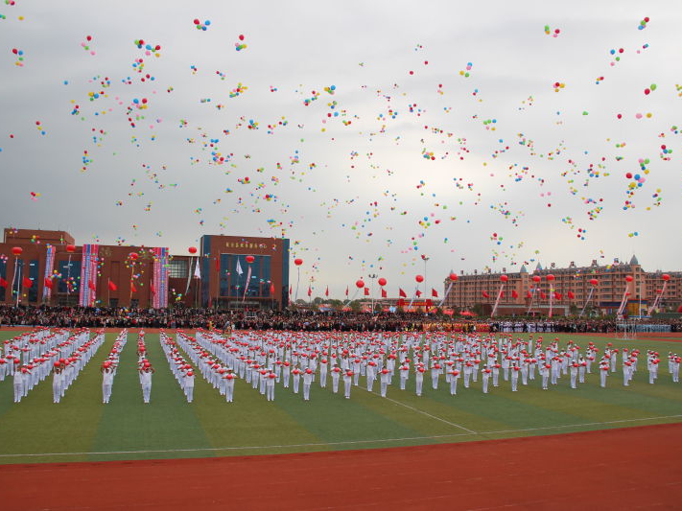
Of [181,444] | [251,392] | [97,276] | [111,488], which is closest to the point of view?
[111,488]

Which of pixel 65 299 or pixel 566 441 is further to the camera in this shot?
pixel 65 299

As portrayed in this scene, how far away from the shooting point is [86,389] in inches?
702

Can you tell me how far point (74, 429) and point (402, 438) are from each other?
7.35 meters

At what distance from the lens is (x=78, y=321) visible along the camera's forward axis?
4643 centimetres

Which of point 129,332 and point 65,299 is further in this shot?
point 65,299

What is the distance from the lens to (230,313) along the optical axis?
5927 cm

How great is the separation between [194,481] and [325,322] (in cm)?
4249

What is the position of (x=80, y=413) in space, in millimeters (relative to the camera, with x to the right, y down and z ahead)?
(-6602, 4009, 14277)

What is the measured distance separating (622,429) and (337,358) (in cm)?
1603

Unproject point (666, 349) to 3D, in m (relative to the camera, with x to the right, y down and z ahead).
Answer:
(22.63, 6.55, 39.09)

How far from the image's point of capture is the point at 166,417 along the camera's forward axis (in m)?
14.1

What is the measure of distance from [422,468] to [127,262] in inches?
2846

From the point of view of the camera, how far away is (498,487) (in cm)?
926

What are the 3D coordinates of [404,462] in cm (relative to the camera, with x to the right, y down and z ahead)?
(120, 393, 1067)

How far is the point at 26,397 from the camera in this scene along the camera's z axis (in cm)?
1624

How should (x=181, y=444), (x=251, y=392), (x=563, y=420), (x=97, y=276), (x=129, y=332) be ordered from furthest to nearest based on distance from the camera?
(x=97, y=276) → (x=129, y=332) → (x=251, y=392) → (x=563, y=420) → (x=181, y=444)

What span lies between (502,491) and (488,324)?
1912 inches

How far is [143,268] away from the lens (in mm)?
76990

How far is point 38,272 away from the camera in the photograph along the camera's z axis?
7442 cm

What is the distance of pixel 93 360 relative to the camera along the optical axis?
84.2 ft

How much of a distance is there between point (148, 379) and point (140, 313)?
41.5 m

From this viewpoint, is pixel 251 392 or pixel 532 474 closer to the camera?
pixel 532 474
